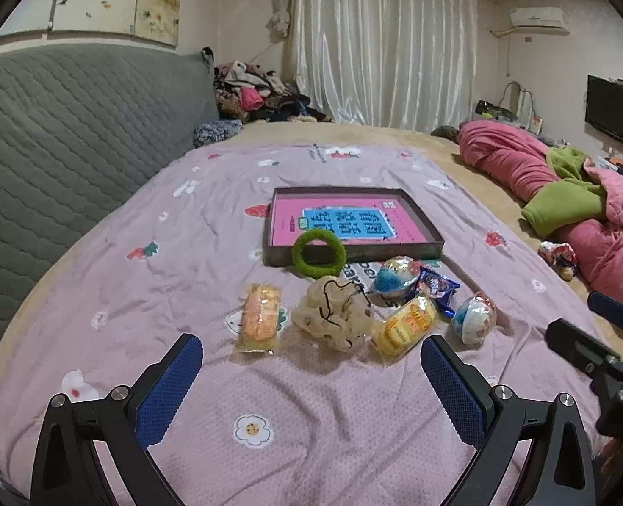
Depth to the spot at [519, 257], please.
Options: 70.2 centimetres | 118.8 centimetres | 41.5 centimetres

41.5 centimetres

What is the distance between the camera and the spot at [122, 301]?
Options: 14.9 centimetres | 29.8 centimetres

29.8 centimetres

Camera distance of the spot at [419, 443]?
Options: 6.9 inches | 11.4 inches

6.9 inches

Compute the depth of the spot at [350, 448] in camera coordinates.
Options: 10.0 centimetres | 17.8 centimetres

17.8 centimetres

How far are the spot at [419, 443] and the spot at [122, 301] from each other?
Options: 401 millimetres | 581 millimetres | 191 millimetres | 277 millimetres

401 millimetres

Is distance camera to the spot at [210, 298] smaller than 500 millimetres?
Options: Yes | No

Yes

